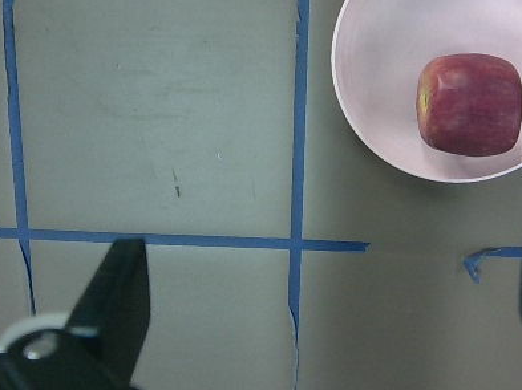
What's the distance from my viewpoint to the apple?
41.8 cm.
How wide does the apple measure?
7.2 cm.
